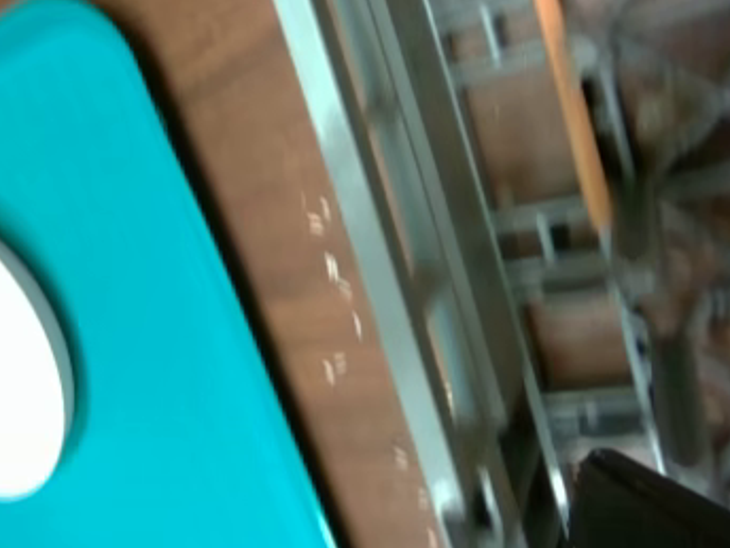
Range to pixel 276,281?
A: 312 mm
B: 108 mm
C: 529 mm
D: 184 mm
A: 312 mm
Which one is closer to the lens, pixel 489,495 or pixel 542,387, in this image?
A: pixel 542,387
B: pixel 489,495
B: pixel 489,495
Checking: how far is pixel 453,394 from my camera right now?
A: 94 mm
B: 143 mm
C: 217 mm
D: 330 mm
C: 217 mm
